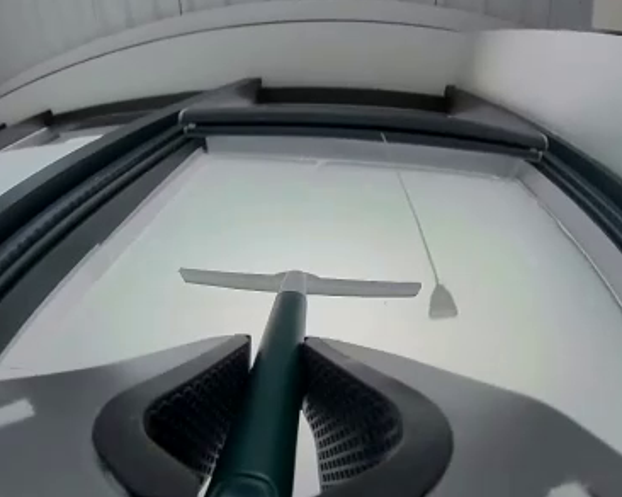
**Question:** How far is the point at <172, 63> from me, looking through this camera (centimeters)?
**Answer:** 97.9 cm

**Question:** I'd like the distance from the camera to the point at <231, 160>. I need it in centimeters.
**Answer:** 51.2 cm

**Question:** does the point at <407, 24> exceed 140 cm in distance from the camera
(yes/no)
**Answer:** no

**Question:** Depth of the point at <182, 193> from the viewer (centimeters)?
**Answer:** 41.0 cm

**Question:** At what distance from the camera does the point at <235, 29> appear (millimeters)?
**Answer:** 884 mm

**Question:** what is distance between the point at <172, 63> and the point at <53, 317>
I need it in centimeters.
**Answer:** 132.0 cm

